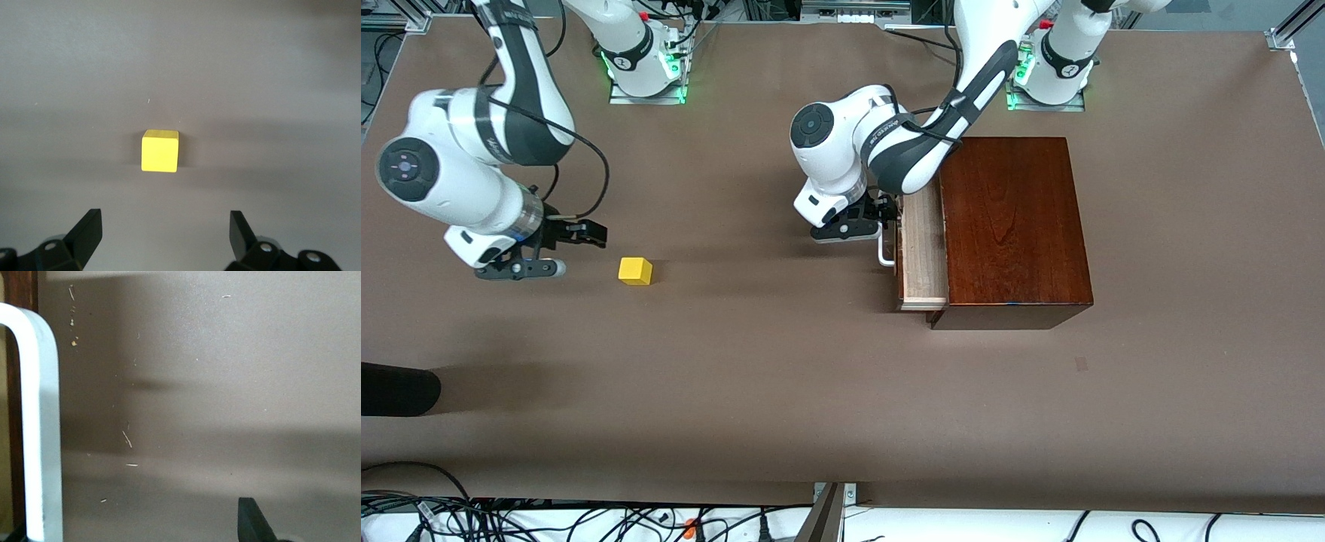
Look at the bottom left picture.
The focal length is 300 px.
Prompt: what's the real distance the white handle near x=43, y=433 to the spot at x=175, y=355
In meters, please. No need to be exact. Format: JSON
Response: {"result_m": 0.16}

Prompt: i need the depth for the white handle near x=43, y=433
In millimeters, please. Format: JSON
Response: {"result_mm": 108}

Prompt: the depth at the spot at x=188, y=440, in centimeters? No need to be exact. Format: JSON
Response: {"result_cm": 26}

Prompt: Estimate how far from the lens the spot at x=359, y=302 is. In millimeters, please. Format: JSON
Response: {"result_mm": 220}

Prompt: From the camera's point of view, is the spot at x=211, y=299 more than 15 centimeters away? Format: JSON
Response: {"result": true}

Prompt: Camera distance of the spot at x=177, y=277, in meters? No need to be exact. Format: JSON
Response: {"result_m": 0.24}

